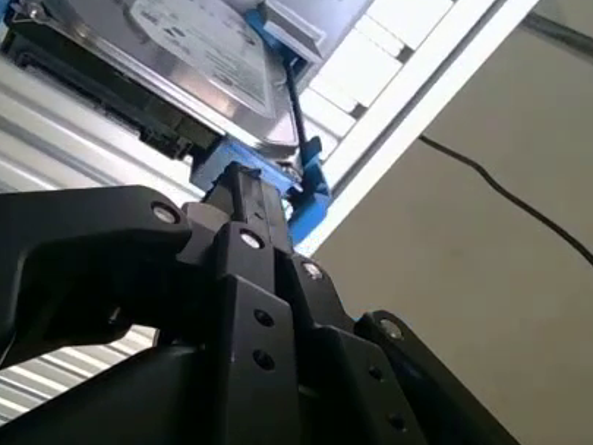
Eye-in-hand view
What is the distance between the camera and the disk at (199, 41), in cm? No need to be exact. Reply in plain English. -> The distance from the camera to the disk at (199, 41) is 20cm.
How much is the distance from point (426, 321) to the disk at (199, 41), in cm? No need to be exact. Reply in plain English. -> The distance separating point (426, 321) and the disk at (199, 41) is roughly 139cm.
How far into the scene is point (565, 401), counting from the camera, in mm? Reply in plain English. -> The range from the camera to point (565, 401) is 1725mm.
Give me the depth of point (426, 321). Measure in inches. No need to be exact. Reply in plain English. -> The distance from the camera to point (426, 321) is 60in.
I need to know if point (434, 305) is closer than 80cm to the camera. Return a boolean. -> False
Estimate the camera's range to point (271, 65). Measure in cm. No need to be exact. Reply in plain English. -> The range from the camera to point (271, 65) is 25cm.
